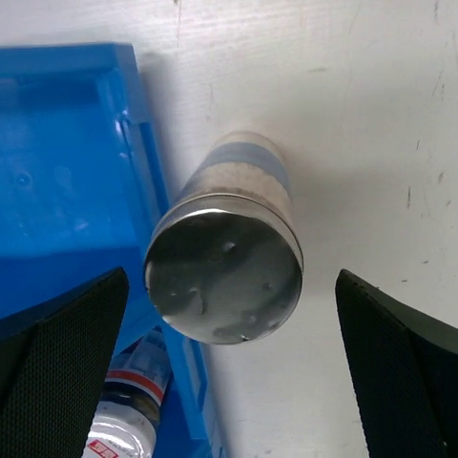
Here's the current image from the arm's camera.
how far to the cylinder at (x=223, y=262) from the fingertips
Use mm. Approx. 26 mm
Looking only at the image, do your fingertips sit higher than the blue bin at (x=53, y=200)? No
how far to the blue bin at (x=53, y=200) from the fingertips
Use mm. Approx. 197 mm
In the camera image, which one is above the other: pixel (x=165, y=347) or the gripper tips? The gripper tips
